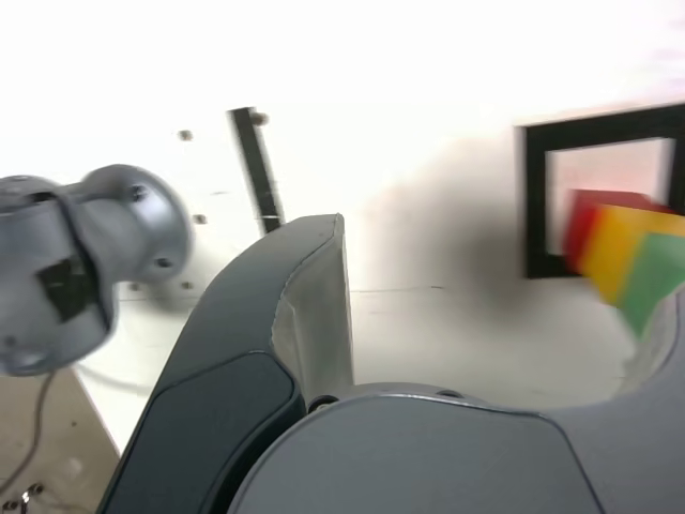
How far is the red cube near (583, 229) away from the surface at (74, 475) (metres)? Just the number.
2.572
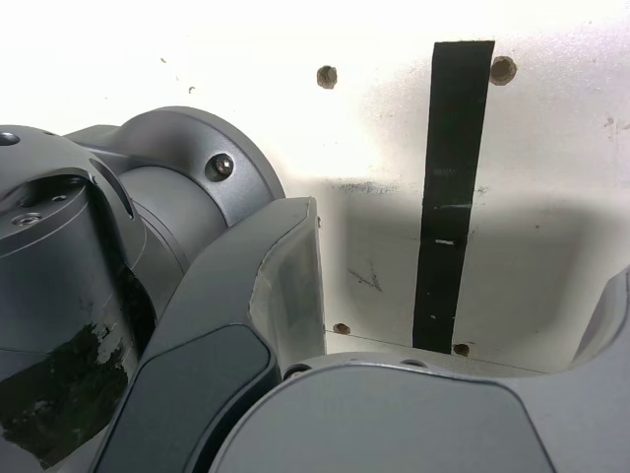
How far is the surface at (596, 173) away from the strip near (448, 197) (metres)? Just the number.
0.052
